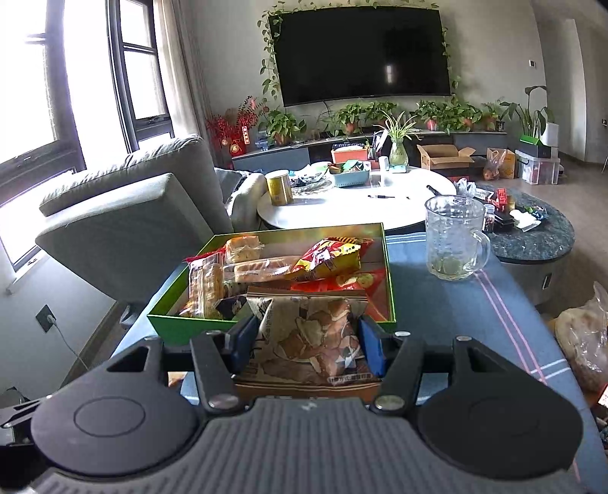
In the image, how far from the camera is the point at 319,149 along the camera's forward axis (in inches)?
84.12

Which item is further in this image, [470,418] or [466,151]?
[466,151]

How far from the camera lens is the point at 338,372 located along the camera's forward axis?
102 millimetres

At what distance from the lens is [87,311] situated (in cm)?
93.8

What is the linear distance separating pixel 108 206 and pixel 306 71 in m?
2.055

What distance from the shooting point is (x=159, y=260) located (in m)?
0.626

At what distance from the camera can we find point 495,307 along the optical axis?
0.271 meters

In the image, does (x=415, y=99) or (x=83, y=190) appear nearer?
(x=83, y=190)

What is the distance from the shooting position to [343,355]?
0.347 ft

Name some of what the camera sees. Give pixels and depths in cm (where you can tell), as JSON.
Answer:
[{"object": "brown chip bag", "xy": [312, 338], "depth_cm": 11.3}, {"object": "glass mug", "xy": [452, 239]}]

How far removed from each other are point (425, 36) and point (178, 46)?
2020 mm

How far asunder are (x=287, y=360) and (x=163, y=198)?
0.465 meters

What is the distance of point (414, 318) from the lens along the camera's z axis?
0.291m

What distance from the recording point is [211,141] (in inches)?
81.67

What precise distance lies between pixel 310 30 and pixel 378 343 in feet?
8.094

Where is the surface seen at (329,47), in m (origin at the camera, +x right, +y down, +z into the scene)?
(0.173, -1.651, 1.833)

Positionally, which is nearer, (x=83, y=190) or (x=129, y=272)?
(x=83, y=190)

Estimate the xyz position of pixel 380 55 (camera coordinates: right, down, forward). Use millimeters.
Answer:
(598, -1618, 1851)
